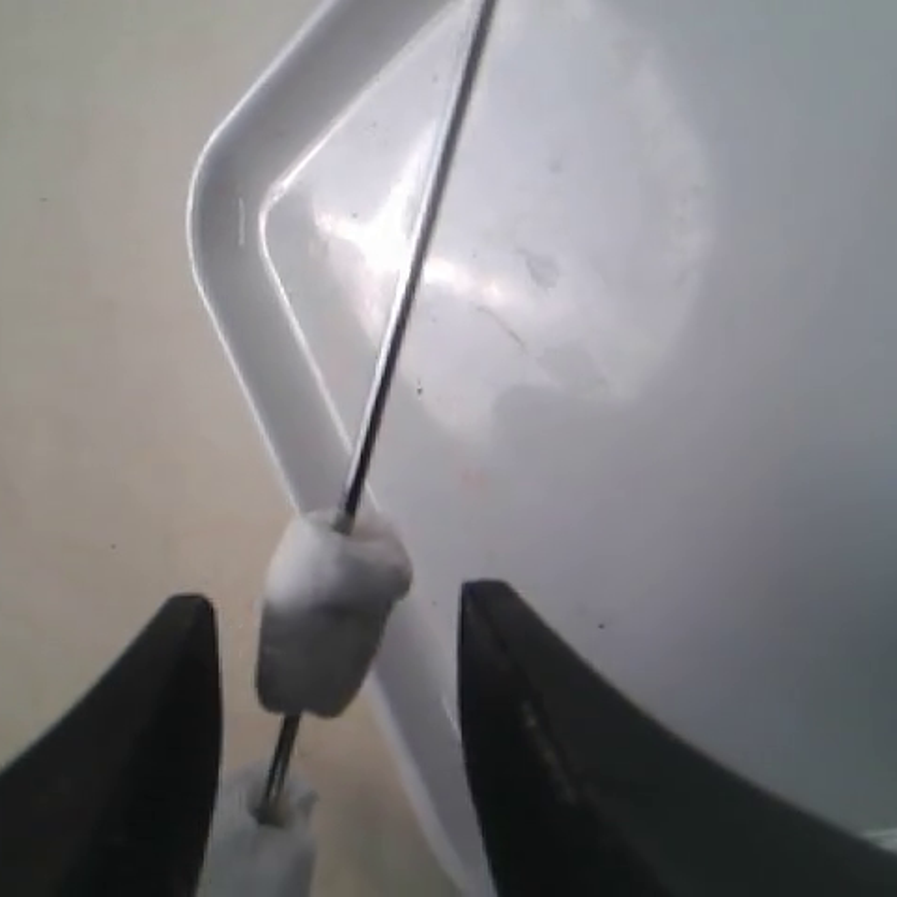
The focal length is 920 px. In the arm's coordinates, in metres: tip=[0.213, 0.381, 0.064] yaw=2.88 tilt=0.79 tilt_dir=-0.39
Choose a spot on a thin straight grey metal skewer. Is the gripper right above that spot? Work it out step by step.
Thin straight grey metal skewer: at (449, 135)
Spot straight below the gripper: (613, 527)
Error right in the picture ≈ -0.045 m
Error up in the picture ≈ 0.070 m
Picture right, in the arm's axes = (cos(yaw), sin(yaw)) = (cos(2.88), sin(2.88)) = (-0.966, 0.259)
Picture up, in the arm's axes = (-sin(yaw), cos(yaw)) = (-0.259, -0.966)
Move = error right * picture right + error up * picture up = -0.045 * (-0.966, 0.259) + 0.070 * (-0.259, -0.966) = (0.025, -0.079) m
Target = tip + move = (0.213, 0.381) + (0.025, -0.079) = (0.238, 0.302) m
Distance to move = sqrt(0.025^2 + (-0.079)^2) = 0.083 m
Lined up (within 0.02 m)? 0.083 >= 0.02, so no
